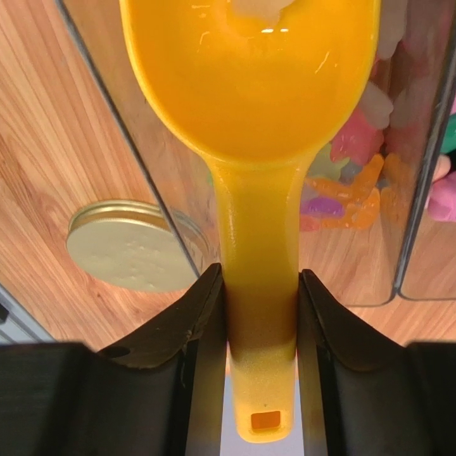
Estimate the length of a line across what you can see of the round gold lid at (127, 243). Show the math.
Physical size ~ 6.6 cm
Edge pixels: (69, 232), (185, 255)
Size in pixels = sqrt((185 - 69)**2 + (255 - 232)**2) = 118 px
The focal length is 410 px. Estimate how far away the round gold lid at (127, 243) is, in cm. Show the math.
Depth = focal length * physical size / size in pixels = 410 * 6.6 / 118 = 22.9 cm
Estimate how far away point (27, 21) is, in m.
0.144
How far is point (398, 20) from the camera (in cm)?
12.6
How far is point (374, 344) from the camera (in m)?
0.077
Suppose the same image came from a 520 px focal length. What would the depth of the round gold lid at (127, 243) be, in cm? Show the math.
Depth = focal length * physical size / size in pixels = 520 * 6.6 / 118 = 29.1 cm
